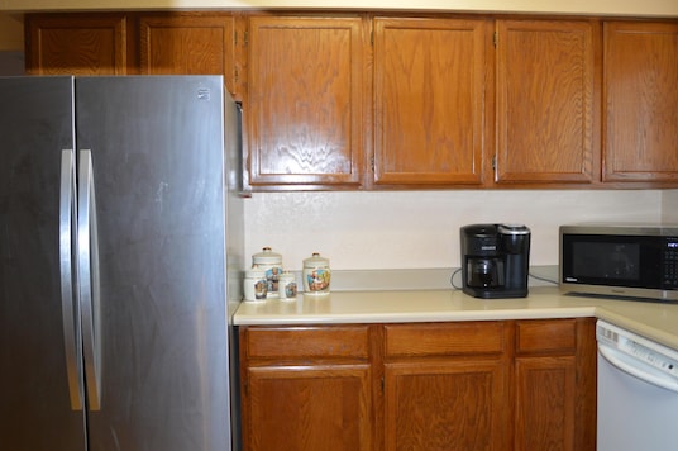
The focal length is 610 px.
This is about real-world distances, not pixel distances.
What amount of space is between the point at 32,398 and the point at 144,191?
0.82 metres

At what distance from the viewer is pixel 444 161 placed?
2.71 metres

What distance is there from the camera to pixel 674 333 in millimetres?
1978

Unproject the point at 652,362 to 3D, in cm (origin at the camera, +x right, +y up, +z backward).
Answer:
(102, -45, -201)

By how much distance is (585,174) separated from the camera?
277cm

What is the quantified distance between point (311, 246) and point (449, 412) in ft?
3.33

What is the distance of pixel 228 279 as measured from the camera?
2220 millimetres

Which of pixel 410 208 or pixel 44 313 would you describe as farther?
pixel 410 208

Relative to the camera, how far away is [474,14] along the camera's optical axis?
2701 mm

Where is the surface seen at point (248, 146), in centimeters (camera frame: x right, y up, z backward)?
(-39, 34, -262)

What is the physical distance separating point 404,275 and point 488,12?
1243mm

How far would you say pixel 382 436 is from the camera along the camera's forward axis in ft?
7.92

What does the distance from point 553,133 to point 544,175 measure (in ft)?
0.62

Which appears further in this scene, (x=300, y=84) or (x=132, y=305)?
(x=300, y=84)

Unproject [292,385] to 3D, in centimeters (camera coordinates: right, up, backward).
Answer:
(-18, -63, -238)

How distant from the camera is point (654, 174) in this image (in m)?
2.80

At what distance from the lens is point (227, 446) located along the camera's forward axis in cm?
218

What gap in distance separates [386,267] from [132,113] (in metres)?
1.42

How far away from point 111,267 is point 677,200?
102 inches

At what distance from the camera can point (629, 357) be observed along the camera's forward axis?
2160mm

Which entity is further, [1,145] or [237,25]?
[237,25]
